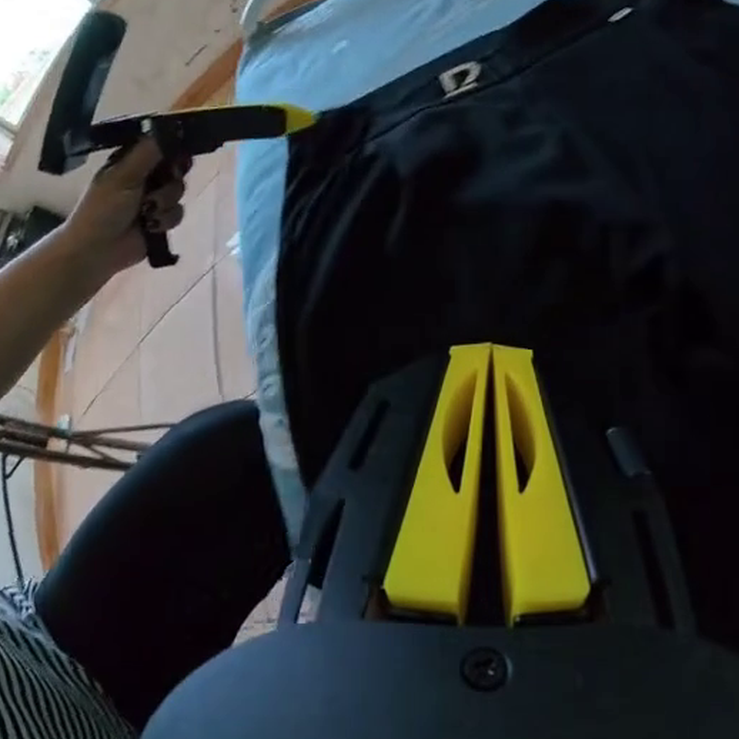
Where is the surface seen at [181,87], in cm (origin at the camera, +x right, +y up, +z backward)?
(-134.3, 174.9, -216.9)

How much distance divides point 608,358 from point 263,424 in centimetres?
22.3

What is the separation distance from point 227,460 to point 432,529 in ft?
0.866

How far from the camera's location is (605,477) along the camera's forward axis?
0.225ft

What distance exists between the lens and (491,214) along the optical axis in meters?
0.210

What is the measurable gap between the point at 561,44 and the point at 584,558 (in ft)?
1.060

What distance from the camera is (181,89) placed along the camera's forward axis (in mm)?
2181

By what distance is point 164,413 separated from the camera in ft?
4.548

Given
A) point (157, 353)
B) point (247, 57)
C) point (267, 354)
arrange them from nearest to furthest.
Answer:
point (267, 354)
point (247, 57)
point (157, 353)

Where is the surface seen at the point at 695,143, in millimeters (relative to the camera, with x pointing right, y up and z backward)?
(169, 128, -148)

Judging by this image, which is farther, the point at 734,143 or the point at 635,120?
the point at 635,120

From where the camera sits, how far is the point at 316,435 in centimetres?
24.3

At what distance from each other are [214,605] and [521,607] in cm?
31.4

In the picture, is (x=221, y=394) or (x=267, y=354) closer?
(x=267, y=354)

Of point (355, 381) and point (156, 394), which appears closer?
point (355, 381)

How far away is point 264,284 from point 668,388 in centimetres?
28.1

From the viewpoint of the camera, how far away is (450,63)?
0.895 ft

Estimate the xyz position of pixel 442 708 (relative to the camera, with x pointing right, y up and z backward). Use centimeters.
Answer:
(0.6, -4.3, -4.0)

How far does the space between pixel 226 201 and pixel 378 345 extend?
1.508m

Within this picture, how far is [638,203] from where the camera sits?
16.4cm

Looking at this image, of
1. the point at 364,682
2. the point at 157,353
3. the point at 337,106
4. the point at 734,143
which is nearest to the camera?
the point at 364,682

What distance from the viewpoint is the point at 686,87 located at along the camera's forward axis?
0.153m

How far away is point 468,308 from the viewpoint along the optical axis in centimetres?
20.7
